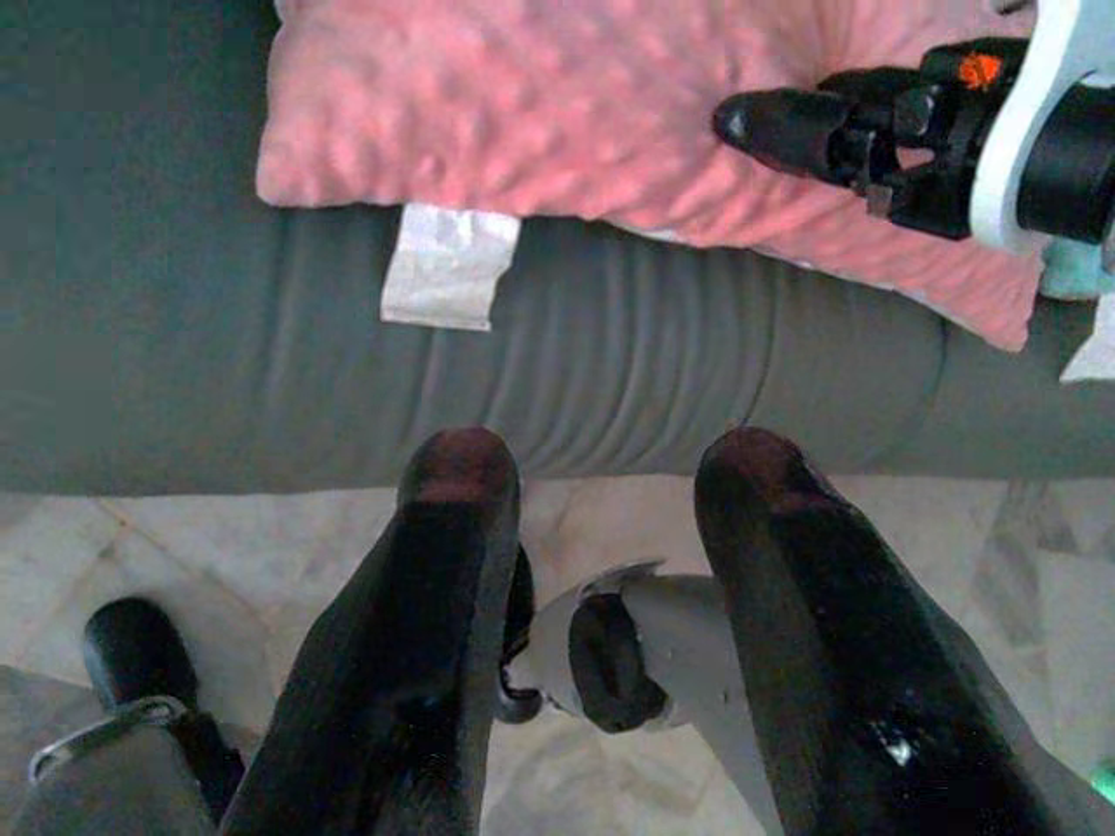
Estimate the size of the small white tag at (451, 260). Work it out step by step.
True span ≈ 4.5 cm
Edge pixels: (443, 326), (457, 212)
Span in the image = √((457 - 443)² + (326 - 212)²) = 115 px
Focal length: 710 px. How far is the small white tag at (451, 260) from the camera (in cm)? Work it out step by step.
Depth = focal length × true span / span in the image = 710 × 4.5 / 115 = 27.8 cm
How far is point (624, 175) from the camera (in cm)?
27.4
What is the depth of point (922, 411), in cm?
43.6
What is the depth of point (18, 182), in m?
0.218
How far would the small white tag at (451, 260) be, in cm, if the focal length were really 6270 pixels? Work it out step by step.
Depth = focal length × true span / span in the image = 6270 × 4.5 / 115 = 245.3 cm
